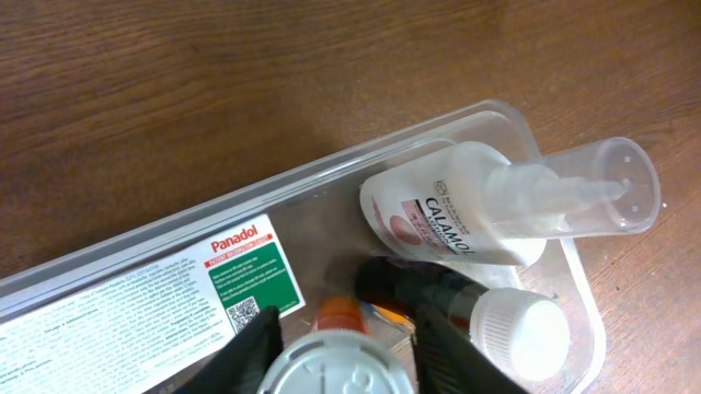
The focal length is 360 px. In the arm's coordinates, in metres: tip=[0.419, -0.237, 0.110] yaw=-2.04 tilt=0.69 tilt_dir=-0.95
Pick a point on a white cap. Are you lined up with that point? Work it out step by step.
White cap: pixel (519, 328)
Where the gripper would land if lowered vertically: (285, 289)
Offset right in the picture ≈ 0.066 m
Offset up in the picture ≈ -0.007 m
Picture right, in the arm's axes = (cos(yaw), sin(yaw)) = (cos(-2.04), sin(-2.04)) = (-0.452, -0.892)
Picture up, in the arm's axes = (-sin(yaw), cos(yaw)) = (0.892, -0.452)
Move = offset right × picture right + offset up × picture up = 0.066 × (-0.452, -0.892) + (-0.007) × (0.892, -0.452) = (-0.036, -0.056) m
New position = tip + move = (0.419, -0.237) + (-0.036, -0.056) = (0.383, -0.293) m
Length of the move = √((-0.036)² + (-0.056)²) = 0.067 m
Lined up (within 0.02 m)? 0.067 ≥ 0.02, so no
